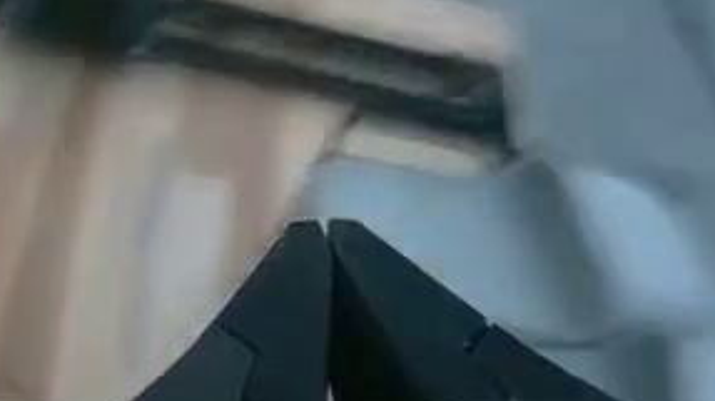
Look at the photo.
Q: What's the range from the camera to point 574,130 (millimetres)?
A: 2239
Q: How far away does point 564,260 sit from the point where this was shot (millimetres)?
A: 403
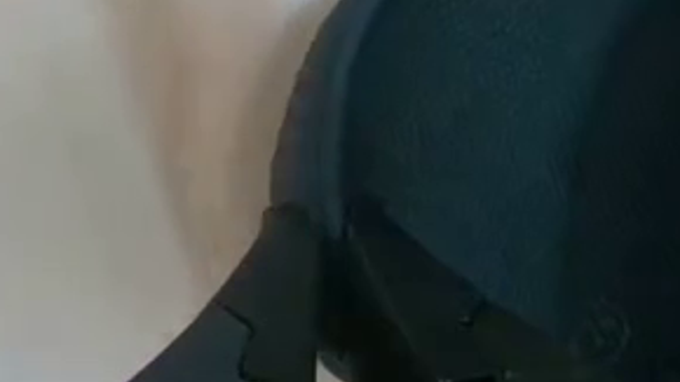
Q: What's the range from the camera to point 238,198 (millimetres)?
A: 131
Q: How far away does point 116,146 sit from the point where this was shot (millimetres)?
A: 126
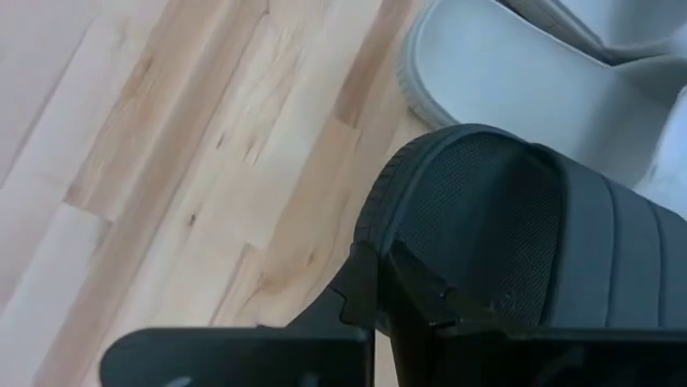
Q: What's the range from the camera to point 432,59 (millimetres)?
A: 188
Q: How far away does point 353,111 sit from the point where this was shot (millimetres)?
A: 359
